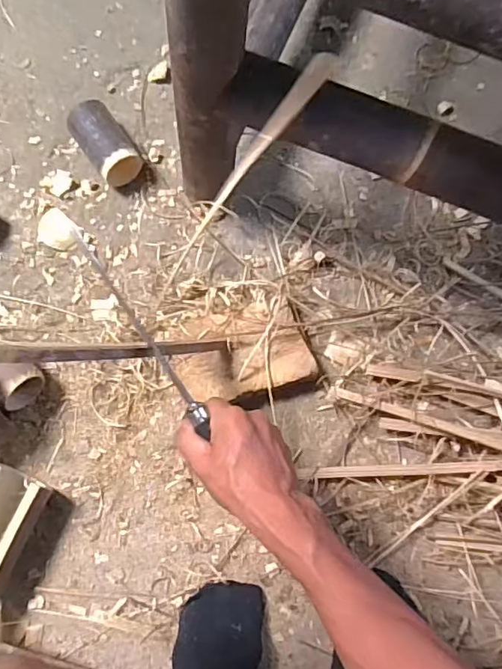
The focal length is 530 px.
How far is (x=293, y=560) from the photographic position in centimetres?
37.7

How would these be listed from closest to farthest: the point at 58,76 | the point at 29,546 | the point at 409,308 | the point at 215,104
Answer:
the point at 215,104
the point at 29,546
the point at 409,308
the point at 58,76

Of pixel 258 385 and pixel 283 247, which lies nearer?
pixel 258 385

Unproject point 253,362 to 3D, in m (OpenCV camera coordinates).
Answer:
(0.002, 0.038, 0.649)

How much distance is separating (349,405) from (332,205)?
280 mm

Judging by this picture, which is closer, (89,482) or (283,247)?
(89,482)

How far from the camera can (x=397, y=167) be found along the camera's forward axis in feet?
1.70

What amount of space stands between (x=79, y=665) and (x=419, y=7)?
710 millimetres

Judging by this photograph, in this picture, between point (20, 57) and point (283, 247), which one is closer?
point (283, 247)

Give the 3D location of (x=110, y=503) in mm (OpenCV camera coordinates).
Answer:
(-179, 217, 643)

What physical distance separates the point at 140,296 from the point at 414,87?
1.616 ft

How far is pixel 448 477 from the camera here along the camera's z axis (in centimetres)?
66.0

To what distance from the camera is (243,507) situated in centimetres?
40.4

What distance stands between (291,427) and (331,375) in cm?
8.5

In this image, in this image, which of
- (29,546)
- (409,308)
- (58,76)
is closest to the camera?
(29,546)

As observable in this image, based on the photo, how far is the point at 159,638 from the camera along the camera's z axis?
0.59 m

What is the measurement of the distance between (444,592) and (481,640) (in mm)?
64

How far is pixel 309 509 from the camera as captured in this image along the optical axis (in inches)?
15.89

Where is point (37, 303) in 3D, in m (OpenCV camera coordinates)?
(-0.291, -0.039, 0.701)

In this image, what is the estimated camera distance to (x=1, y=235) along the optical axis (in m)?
0.72

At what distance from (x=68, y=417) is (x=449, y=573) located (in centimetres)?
51.3

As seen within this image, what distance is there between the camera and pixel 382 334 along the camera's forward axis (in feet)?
2.32

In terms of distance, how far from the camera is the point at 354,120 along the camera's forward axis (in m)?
0.52
